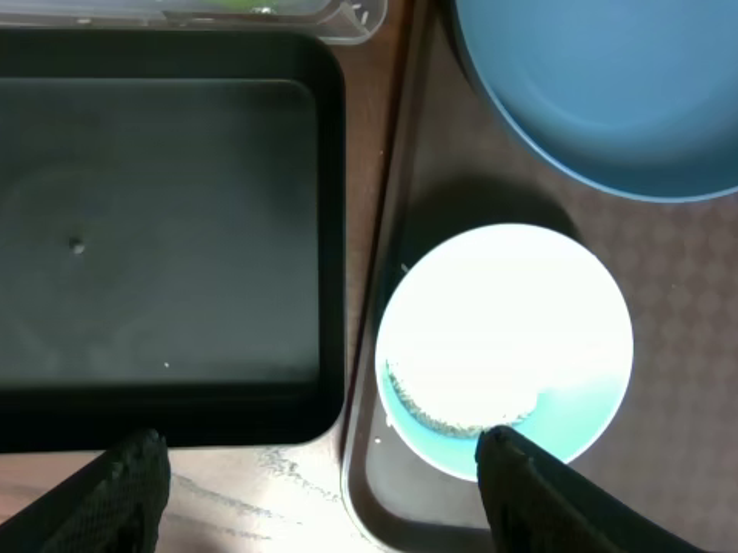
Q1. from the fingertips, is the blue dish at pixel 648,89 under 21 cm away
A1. No

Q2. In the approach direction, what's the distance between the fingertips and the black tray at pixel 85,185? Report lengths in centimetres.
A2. 17.8 cm

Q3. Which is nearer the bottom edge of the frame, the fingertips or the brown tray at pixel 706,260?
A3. The fingertips

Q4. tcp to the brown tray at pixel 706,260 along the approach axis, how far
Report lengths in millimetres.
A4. 184 mm

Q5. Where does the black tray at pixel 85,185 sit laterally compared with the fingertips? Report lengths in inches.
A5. Left by 4.7 in

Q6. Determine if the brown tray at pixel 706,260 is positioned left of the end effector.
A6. No

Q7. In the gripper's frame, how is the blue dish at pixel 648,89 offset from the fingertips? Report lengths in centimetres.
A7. Right by 17.6 cm; up by 4.6 cm; forward by 21.2 cm

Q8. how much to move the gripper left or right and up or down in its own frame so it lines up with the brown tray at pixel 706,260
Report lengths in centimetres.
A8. Right by 21.8 cm; down by 4.1 cm

